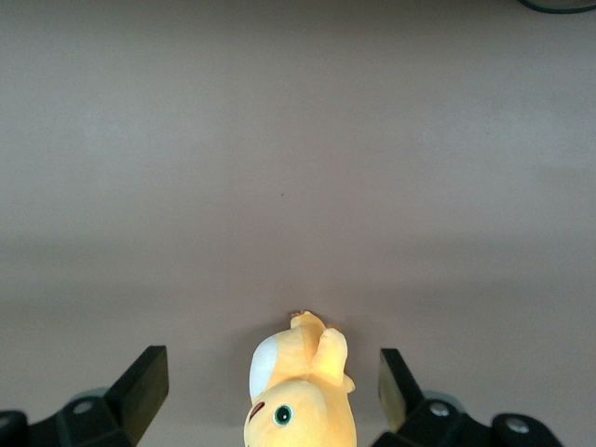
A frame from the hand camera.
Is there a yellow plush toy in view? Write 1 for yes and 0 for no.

1

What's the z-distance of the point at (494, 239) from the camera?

Maybe 53.6 cm.

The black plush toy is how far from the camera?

The camera can't see the black plush toy from here.

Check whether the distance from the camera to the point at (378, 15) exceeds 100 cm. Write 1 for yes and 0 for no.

0

